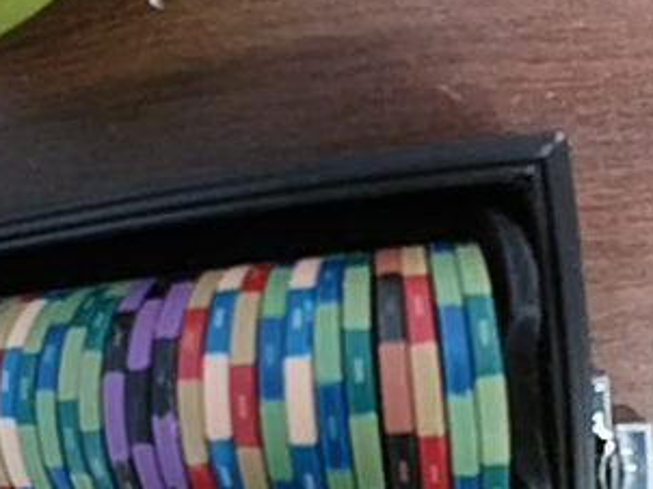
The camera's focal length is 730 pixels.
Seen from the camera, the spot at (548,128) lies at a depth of 12.0 cm.
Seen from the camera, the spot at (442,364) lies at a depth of 8.1 cm.
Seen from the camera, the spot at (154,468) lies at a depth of 8.7 cm.
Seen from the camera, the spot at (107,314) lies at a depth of 9.5 cm.
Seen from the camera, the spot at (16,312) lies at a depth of 10.1 cm.
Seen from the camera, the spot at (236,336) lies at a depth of 8.8 cm.
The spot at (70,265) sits 11.5 cm from the camera.
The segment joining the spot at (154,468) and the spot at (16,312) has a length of 3.4 cm.
